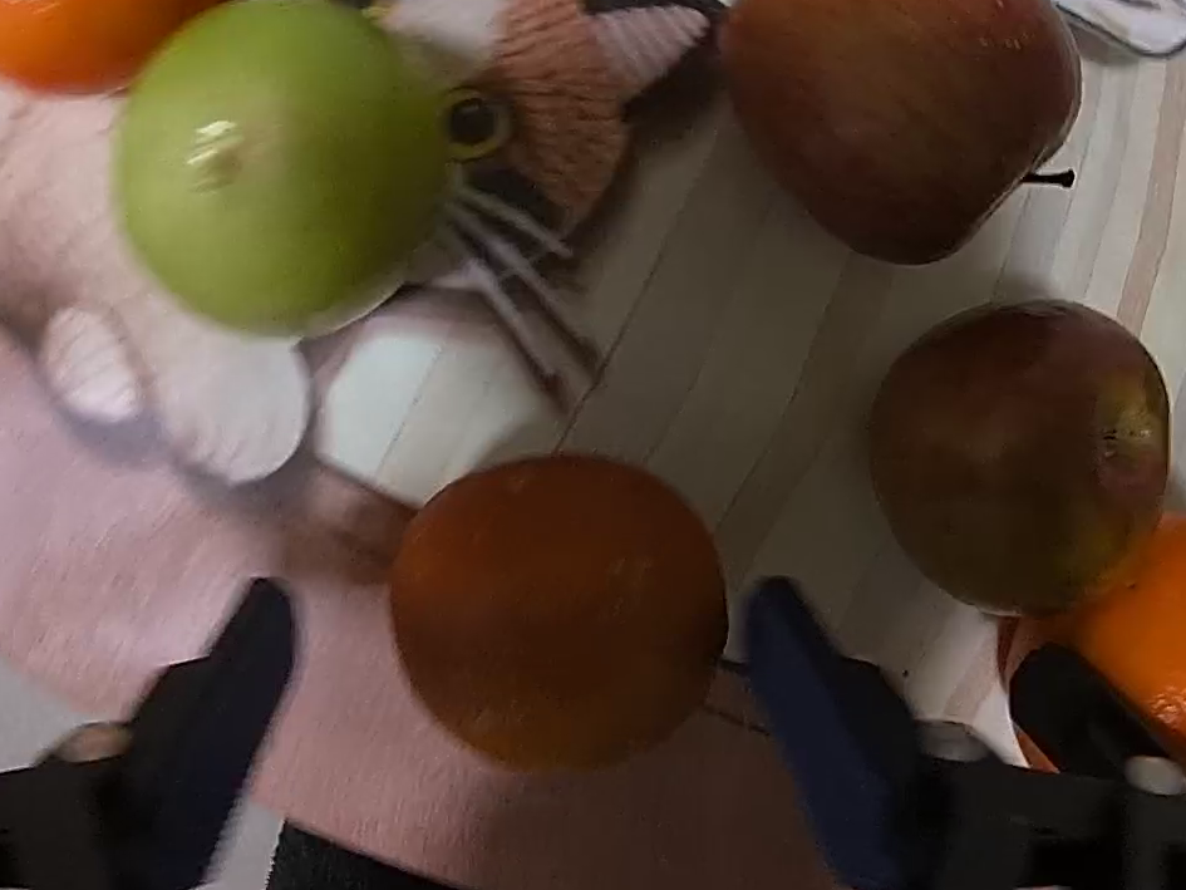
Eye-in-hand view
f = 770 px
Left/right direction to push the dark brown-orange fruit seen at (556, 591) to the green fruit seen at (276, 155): left.
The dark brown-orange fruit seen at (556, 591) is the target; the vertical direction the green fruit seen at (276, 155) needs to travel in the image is down.
